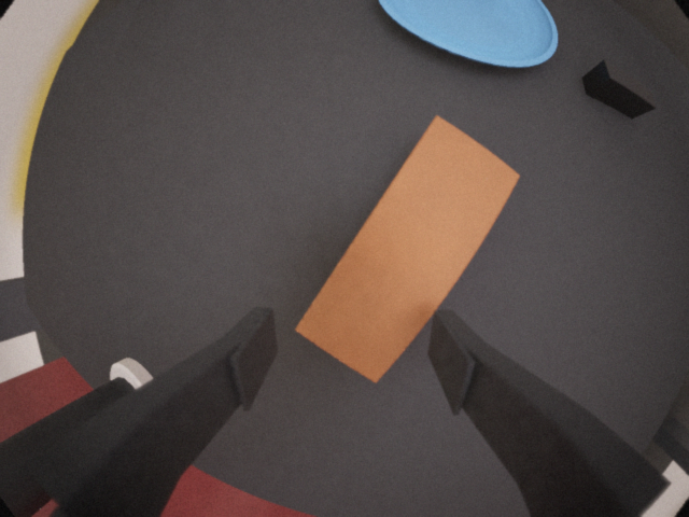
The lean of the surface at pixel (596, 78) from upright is 0 deg.
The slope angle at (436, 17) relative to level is 0 deg.
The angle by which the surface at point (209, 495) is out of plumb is 0 deg.
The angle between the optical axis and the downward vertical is 11 deg.
